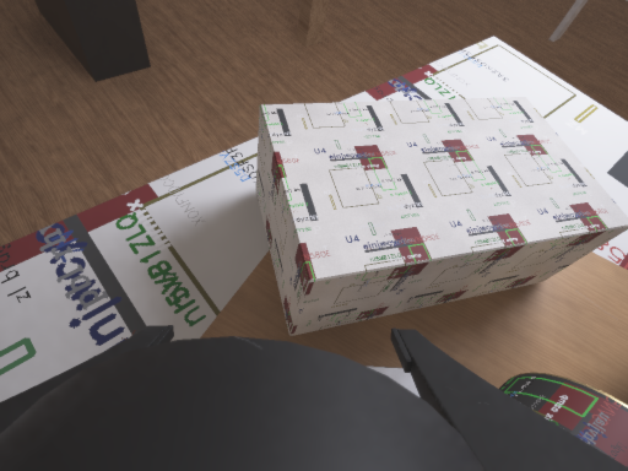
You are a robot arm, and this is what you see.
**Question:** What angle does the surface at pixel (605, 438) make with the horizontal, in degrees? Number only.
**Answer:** 31

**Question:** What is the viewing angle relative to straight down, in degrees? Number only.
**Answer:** 34

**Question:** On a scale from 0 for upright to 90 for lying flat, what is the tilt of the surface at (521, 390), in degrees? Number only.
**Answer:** 17

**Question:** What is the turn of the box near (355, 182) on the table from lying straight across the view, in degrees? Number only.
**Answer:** 15

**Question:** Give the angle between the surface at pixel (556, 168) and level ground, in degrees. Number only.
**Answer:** 0

